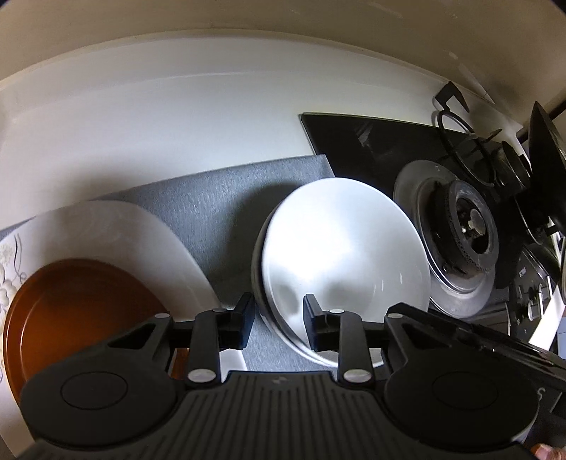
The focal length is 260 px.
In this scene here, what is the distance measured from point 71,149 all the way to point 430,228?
1.268ft

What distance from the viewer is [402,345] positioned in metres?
0.072

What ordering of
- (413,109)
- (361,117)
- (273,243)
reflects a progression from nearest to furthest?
(273,243), (361,117), (413,109)

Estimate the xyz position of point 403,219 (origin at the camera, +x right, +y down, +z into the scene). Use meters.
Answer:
(0.090, -0.013, 0.179)

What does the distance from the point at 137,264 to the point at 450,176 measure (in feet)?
1.291

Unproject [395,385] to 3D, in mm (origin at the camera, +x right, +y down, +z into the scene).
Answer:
(28, 36, 53)

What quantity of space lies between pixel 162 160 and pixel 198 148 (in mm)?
35

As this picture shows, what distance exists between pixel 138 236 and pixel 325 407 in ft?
0.473

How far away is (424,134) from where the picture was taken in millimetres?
345

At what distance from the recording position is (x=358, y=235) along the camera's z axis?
0.634 ft

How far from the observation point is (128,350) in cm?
6.4

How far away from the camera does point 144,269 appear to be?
14.9 cm

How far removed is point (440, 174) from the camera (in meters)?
0.312

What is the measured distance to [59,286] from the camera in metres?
0.134

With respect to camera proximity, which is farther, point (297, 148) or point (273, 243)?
point (297, 148)

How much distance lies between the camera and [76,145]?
7.46 inches

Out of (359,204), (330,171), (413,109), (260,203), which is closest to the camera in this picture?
(359,204)

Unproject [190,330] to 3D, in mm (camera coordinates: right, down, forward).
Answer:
(-34, 35, 92)

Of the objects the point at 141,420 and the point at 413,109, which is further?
the point at 413,109

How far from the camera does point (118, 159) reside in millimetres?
199

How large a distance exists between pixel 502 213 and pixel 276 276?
18.22 inches

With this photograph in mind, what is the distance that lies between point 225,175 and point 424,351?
194 millimetres

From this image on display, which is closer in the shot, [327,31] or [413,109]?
[327,31]
